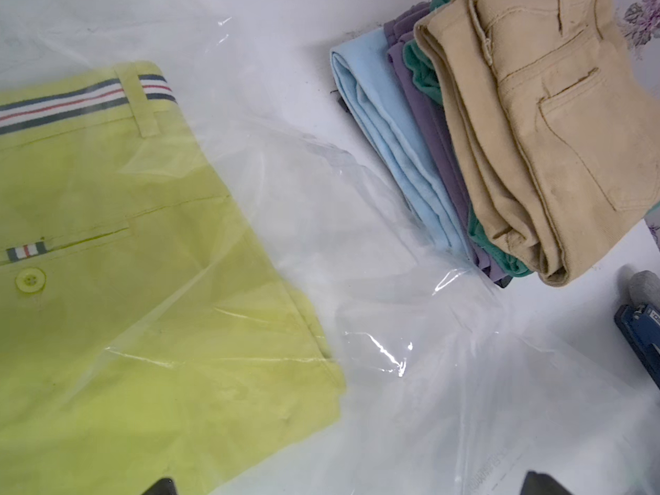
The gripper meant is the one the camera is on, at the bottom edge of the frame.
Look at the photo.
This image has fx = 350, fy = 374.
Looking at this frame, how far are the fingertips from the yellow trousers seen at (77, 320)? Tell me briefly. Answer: I estimate 22.1 cm.
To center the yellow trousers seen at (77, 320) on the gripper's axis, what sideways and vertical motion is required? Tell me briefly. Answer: Move 17.7 cm to the left and 2.7 cm down.
